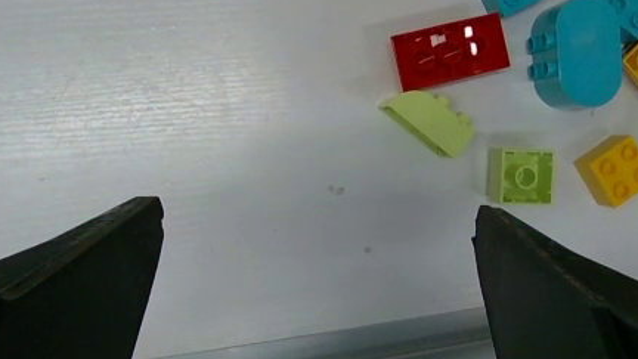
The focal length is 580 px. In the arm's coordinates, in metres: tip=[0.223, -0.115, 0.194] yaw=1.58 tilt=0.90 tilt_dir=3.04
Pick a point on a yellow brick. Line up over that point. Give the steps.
Yellow brick: pixel (615, 169)
Going straight down, the gripper lands at: (283, 182)
Gap right in the picture: about 0.190 m
Gap up in the picture: about 0.009 m
Picture right, in the arm's axes = (cos(yaw), sin(yaw)) = (cos(1.58), sin(1.58)) = (-0.009, 1.000)
Picture up, in the arm's axes = (-sin(yaw), cos(yaw)) = (-1.000, -0.009)
Move = gap right * picture right + gap up * picture up = 0.190 * (-0.009, 1.000) + 0.009 * (-1.000, -0.009) = (-0.011, 0.190) m
Target = tip + move = (0.223, -0.115) + (-0.011, 0.190) = (0.212, 0.075) m
Distance to move = sqrt((-0.011)^2 + 0.190^2) = 0.190 m
Lined up to begin with (within 0.02 m)? 0.190 >= 0.02, so no
